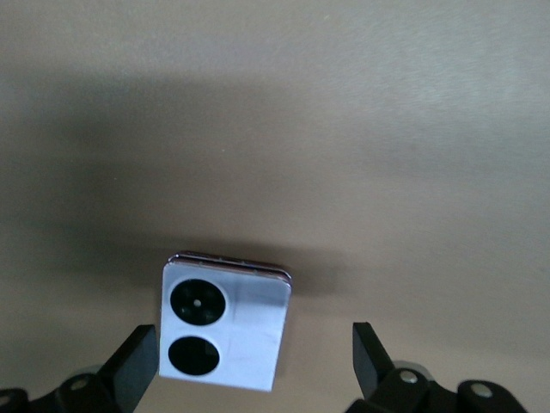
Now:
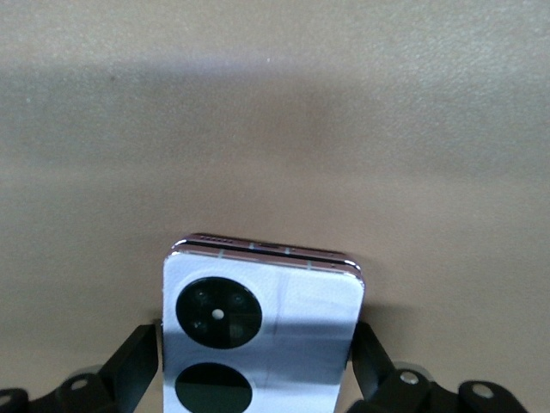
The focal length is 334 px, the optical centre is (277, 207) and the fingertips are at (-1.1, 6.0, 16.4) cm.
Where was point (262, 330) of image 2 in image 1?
[225, 313]
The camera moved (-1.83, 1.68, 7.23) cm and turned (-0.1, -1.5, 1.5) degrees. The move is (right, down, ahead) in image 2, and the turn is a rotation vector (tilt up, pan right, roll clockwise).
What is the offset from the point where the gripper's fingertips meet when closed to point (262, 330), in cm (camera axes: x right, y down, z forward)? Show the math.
In image 1: (225, 313)
Lens distortion: small
With the camera's turn undone = (225, 313) rotated by (0.1, 1.5, -1.5) degrees = (237, 313)
Parallax in x = 237 - 262 = -25 px
Pixels from centre = 237 - 277 = -40 px
Depth = (focal length * move right - pixels from centre * move ahead) / parallax = (334 * (-1.83) - (-40) * 7.23) / (-25) = (-611.22 - (-289.2)) / (-25) = -322.02 / (-25) = 12.9 cm
Right of the camera = (x - centre x) * depth / focal length = (262 - 277) * 12.9 / 334 = -0.6 cm
Down from the camera = (y - centre y) * depth / focal length = (330 - 207) * 12.9 / 334 = 4.8 cm
Offset = (right, down, depth) - fingertips = (-0.6, 4.8, 12.9) - (-1.1, 6.0, 16.4) = (0.5, -1.2, -3.5) cm
Would closing now pinch that exact spot? maybe
